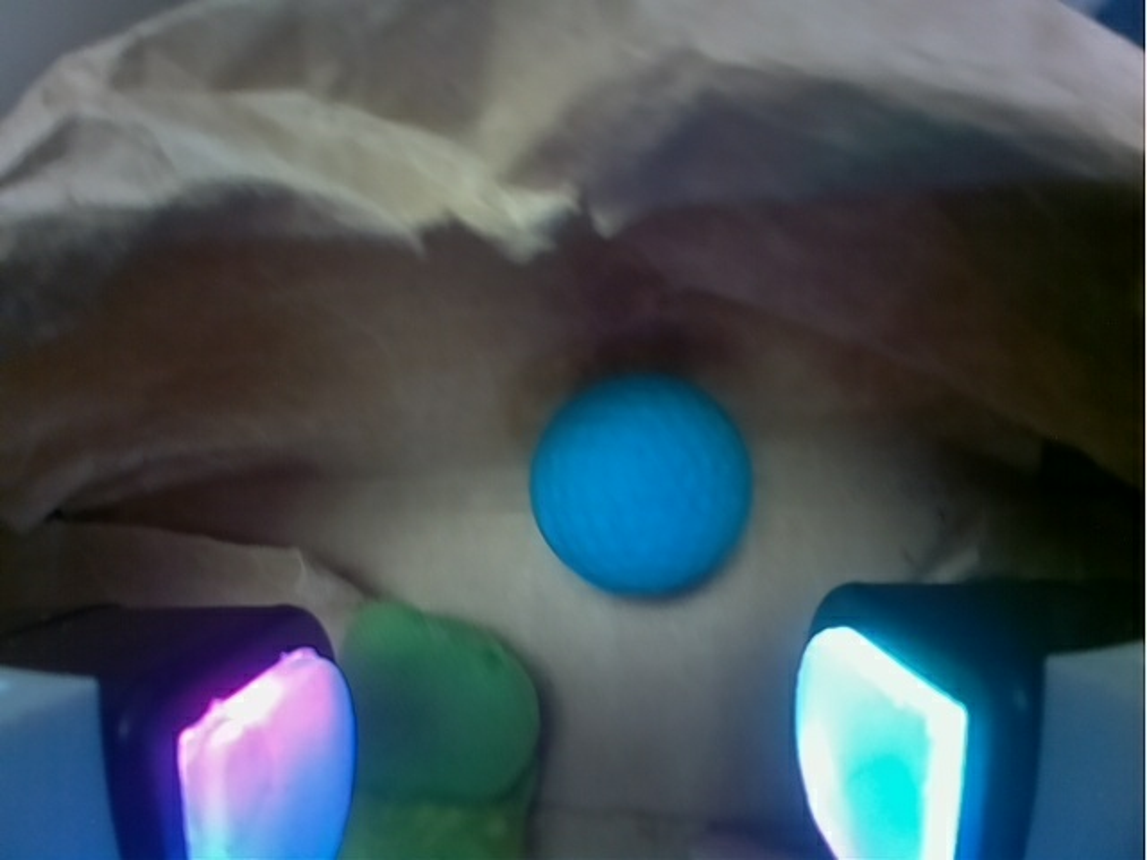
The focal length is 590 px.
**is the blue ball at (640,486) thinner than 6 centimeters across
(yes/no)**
Yes

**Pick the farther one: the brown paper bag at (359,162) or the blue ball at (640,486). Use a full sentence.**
Of the brown paper bag at (359,162) and the blue ball at (640,486), the more distant from the viewpoint is the blue ball.

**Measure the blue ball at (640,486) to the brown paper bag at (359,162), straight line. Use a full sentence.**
Measured point to point, the blue ball at (640,486) and the brown paper bag at (359,162) are 6.5 centimeters apart.

